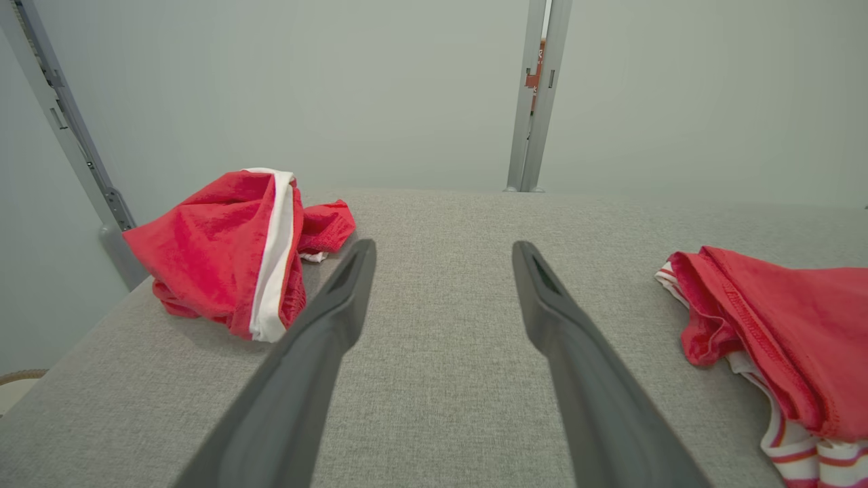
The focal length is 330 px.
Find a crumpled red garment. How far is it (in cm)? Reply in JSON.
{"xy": [203, 245], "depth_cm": 24.9}
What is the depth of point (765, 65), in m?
0.646
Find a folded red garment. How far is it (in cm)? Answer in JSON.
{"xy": [793, 318], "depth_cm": 20.6}
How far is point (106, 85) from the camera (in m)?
0.674
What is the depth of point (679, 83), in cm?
67.0
